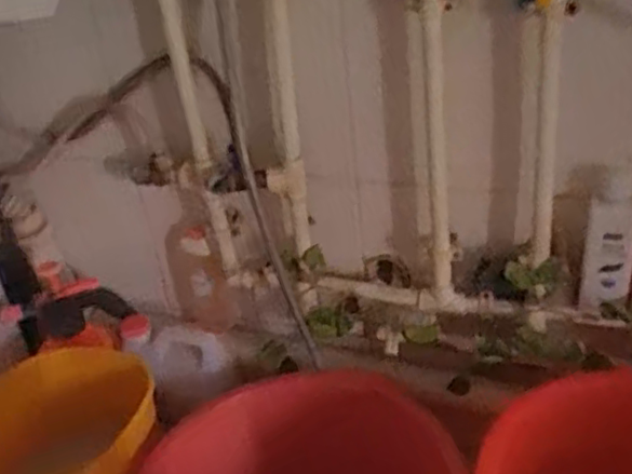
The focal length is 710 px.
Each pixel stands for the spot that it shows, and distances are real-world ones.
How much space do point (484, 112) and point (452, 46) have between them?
82 millimetres

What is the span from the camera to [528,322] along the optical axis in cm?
79.9

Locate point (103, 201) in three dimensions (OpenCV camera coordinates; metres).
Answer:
(-0.313, -0.053, 1.061)

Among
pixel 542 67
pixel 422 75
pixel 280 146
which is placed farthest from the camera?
pixel 280 146

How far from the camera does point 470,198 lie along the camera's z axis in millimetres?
801

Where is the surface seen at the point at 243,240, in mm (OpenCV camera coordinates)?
(-94, 4, 934)

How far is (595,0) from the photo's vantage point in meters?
0.624

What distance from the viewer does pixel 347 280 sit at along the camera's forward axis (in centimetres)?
90.8

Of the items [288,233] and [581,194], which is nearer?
[581,194]

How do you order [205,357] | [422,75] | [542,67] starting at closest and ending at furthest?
[542,67]
[422,75]
[205,357]

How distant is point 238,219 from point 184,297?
204 millimetres

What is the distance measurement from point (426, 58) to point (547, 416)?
0.395 m

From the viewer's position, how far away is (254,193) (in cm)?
86.9

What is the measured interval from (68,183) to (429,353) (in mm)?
567

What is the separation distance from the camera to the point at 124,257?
3.706ft

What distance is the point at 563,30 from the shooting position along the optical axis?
2.103 feet

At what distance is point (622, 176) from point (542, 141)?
0.087 m

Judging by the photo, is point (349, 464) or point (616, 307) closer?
point (616, 307)

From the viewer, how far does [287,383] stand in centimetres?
91.6

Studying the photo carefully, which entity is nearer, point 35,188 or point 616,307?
point 616,307

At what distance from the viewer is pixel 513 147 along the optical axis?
75.0cm

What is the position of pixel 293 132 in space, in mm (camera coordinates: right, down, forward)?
(-26, -120, 814)

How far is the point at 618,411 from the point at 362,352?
32.6cm
